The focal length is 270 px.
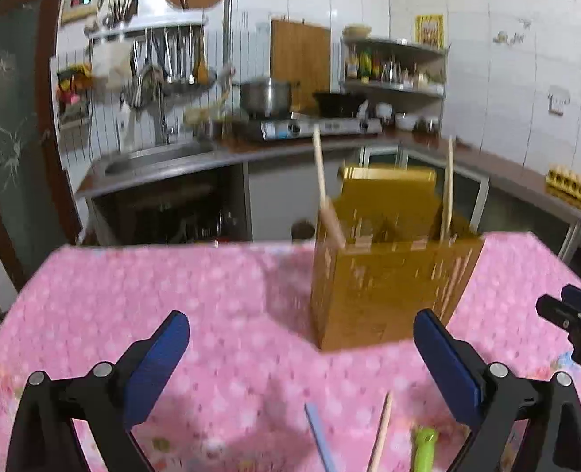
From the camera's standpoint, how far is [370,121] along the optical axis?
1.28 m

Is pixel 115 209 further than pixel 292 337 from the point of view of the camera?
Yes

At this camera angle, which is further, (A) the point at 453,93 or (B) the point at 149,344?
(A) the point at 453,93

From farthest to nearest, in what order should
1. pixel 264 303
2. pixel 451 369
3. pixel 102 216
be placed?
1. pixel 102 216
2. pixel 264 303
3. pixel 451 369

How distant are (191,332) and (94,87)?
4.371 ft

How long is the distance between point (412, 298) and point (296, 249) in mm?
214

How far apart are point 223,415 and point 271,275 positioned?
199 mm

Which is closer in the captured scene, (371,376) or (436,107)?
(371,376)

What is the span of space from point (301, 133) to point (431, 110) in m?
1.18

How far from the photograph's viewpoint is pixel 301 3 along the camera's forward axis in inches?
48.65

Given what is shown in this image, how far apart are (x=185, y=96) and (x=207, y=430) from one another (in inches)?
55.64

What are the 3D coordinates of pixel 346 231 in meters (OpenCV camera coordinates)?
(0.056, -0.005, 0.273)

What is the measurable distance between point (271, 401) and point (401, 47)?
203.4 cm

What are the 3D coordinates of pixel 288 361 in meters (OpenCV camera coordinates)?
(-0.002, 0.124, 0.250)

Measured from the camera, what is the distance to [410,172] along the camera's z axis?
0.838 feet

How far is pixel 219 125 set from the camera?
128.2 cm

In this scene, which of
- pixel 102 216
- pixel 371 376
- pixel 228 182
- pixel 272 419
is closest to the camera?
pixel 272 419

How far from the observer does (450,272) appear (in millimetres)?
221

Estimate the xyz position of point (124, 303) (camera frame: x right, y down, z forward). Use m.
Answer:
(-0.216, 0.088, 0.300)

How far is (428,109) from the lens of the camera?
162.6 cm

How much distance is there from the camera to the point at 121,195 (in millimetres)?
825

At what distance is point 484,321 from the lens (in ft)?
0.91

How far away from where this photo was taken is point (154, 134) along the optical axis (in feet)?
3.97
